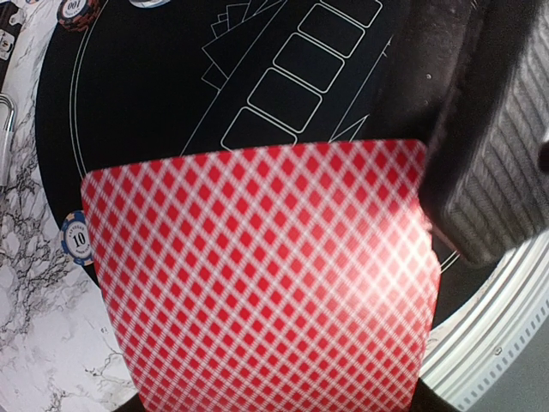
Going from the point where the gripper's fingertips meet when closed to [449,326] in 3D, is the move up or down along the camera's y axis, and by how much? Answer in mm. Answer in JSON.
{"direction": "down", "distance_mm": 54}

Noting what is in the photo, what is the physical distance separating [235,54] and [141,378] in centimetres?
20.7

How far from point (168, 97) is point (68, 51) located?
4.78 inches

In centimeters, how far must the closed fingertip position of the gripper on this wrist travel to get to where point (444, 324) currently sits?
20.5

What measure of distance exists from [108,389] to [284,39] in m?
0.36

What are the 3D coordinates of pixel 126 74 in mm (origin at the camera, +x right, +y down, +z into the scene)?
(-121, -108, 189)

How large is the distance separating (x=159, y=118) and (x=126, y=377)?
0.23m

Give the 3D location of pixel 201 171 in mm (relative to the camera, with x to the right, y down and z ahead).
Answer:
(-12, -6, 44)

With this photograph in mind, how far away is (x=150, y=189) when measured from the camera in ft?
0.14

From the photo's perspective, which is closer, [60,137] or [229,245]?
[229,245]

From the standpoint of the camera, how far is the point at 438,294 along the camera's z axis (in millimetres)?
216

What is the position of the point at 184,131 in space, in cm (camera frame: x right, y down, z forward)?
(-6.9, -5.8, 19.6)

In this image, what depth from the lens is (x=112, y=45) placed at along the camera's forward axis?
185mm

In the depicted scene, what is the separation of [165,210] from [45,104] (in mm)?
255

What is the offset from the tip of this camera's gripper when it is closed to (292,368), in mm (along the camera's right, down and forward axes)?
(2, -23, -43)

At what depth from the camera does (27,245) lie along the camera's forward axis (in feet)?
0.66

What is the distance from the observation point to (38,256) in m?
0.20

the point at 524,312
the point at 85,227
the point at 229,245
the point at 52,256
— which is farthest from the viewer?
the point at 524,312

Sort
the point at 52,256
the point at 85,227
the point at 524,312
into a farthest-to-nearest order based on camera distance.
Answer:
the point at 524,312 → the point at 52,256 → the point at 85,227

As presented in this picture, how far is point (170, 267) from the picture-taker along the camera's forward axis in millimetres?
48

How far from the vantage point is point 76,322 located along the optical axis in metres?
0.21

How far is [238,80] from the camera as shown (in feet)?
0.64

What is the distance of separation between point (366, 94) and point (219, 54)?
114mm

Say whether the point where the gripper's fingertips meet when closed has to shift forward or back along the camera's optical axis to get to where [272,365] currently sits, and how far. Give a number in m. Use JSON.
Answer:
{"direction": "back", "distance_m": 0.043}

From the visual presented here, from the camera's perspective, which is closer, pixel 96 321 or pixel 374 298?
pixel 374 298

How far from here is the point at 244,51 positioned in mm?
191

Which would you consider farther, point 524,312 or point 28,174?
point 524,312
